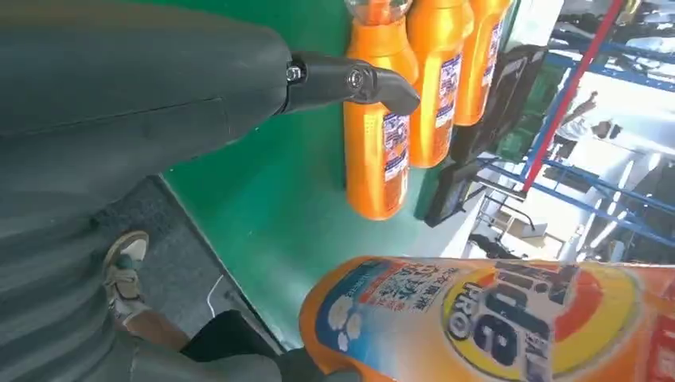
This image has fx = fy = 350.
Find the distance between the surface at column 387, row 120 and the camera. Measure in cm. Digits only.
35.9
